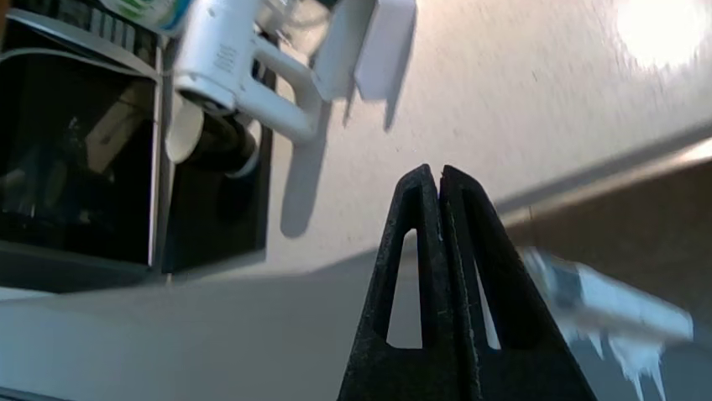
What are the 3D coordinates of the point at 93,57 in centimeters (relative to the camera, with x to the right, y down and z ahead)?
(-45.0, -24.5, 95.5)

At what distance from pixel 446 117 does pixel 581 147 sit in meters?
0.159

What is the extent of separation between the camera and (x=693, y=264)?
3.649 ft

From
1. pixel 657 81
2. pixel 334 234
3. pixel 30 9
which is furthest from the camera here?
pixel 30 9

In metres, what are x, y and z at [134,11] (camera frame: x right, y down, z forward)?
(-0.416, -0.355, 1.041)

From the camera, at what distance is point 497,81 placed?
21.18 inches

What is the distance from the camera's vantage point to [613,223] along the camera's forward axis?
4.079 ft

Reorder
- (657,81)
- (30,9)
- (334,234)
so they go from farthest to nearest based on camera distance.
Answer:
(30,9) → (334,234) → (657,81)

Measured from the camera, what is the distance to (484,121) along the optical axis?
538mm

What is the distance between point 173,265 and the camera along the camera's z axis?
0.878 m

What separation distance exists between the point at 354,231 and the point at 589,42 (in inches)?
12.48

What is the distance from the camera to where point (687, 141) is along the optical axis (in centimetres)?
41.0

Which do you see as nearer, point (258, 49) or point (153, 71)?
point (258, 49)

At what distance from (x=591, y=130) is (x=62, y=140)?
775mm

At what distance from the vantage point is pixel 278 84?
775 mm

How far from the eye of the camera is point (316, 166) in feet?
2.309

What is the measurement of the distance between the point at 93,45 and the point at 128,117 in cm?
13.0

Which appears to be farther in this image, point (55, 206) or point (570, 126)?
point (55, 206)

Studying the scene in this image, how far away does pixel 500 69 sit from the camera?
1.771ft

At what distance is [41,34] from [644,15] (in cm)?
88.0

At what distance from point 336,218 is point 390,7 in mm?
255

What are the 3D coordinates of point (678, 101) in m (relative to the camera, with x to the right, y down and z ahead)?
(0.256, -0.079, 0.411)

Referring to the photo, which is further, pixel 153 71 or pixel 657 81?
pixel 153 71
